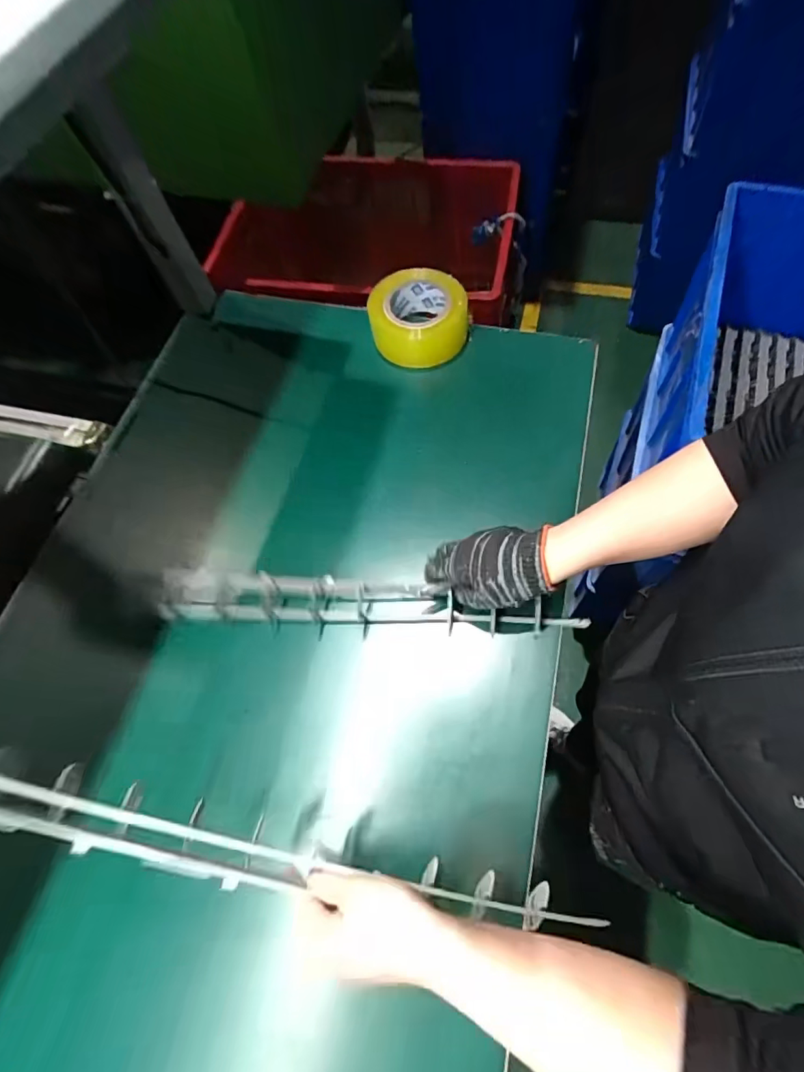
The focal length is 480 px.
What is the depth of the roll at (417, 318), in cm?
66.5
